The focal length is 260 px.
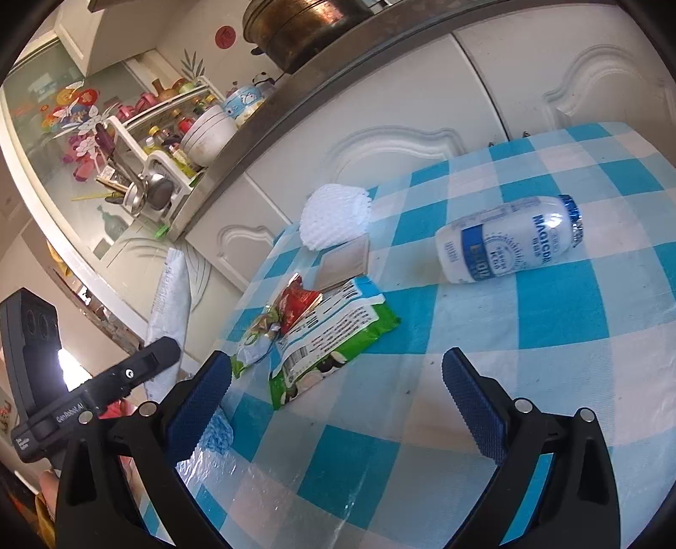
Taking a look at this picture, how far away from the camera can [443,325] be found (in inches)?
6.09

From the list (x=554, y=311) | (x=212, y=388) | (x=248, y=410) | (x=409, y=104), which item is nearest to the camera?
(x=212, y=388)

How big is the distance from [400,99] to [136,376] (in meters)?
0.379

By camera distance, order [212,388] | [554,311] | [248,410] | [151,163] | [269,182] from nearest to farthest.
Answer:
[212,388]
[554,311]
[248,410]
[269,182]
[151,163]

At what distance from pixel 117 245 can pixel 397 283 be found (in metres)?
0.847

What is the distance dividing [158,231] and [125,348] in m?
2.130

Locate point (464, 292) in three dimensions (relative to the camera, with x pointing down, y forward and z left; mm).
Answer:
(12, 160, -84)

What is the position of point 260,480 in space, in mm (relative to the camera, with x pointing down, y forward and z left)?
(152, 143, 58)

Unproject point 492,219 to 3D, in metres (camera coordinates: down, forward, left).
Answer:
(-0.032, 0.129, -0.088)

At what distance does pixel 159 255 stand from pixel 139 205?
0.879 ft

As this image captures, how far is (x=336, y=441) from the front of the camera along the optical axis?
139 millimetres

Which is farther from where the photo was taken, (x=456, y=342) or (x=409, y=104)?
(x=409, y=104)

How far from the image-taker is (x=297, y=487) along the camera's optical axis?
0.414ft

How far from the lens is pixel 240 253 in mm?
657

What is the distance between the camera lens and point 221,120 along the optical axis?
43.5 cm

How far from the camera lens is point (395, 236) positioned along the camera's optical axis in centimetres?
25.6

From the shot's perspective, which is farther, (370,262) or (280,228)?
(280,228)

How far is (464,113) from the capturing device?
0.252 m

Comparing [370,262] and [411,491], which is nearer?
[411,491]

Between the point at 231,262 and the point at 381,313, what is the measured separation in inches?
24.60

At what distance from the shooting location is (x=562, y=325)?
100mm

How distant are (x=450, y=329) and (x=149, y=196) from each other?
2.290ft

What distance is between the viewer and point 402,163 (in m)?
0.340
